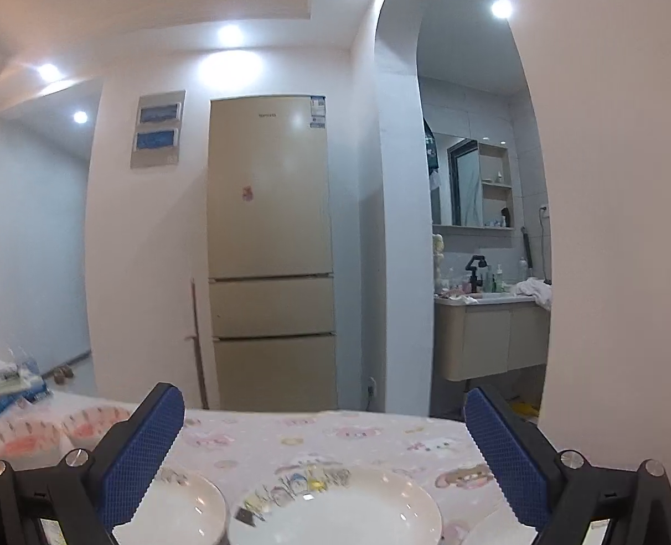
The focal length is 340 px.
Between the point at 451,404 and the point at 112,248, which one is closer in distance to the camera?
the point at 112,248

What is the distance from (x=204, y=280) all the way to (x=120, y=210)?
30.11 inches

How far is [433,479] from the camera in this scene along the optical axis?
366 millimetres

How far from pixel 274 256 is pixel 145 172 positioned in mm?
1087

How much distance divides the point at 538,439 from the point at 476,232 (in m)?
2.221

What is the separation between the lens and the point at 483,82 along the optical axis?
2.040 m

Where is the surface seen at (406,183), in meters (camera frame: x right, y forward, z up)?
(0.336, 1.559, 0.422)

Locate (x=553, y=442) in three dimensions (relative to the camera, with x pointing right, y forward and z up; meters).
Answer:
(0.431, 0.504, -0.325)

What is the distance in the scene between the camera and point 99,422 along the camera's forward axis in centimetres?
40.7

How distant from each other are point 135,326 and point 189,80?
156.7cm

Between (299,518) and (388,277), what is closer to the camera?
(299,518)

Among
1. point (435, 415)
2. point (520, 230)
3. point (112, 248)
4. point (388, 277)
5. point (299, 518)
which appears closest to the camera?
point (299, 518)

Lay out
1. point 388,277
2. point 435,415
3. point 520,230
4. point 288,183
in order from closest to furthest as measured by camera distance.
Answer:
point 288,183 < point 388,277 < point 435,415 < point 520,230

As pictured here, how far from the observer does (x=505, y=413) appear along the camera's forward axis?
0.274 feet

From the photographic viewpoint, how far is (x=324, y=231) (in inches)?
55.87

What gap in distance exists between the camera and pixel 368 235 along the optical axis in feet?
5.956

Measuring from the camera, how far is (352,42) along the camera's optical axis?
6.143 ft

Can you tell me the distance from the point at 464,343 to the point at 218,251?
124.3cm

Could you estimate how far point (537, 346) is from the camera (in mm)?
1726

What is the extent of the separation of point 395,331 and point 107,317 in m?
1.645

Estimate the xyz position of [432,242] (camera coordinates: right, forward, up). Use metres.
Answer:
(0.462, 1.583, 0.145)

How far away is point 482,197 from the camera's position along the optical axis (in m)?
2.104

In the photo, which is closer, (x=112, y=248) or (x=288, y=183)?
(x=288, y=183)
